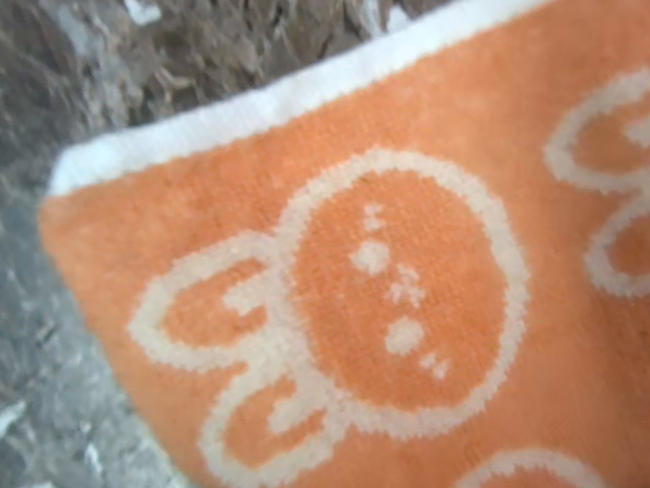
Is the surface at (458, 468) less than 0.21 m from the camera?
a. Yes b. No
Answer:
a
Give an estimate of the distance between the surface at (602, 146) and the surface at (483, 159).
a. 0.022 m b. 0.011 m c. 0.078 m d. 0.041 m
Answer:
a
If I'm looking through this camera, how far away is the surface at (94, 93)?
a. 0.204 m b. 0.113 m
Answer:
b
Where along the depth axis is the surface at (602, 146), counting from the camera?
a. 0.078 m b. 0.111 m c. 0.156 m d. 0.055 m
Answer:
a
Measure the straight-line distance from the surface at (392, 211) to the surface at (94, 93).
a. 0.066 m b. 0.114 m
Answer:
a
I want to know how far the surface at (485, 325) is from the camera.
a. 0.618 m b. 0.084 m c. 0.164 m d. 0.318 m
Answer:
b
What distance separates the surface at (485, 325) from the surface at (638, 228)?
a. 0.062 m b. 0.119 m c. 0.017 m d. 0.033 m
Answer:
d
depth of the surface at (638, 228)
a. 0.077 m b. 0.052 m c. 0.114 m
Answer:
a
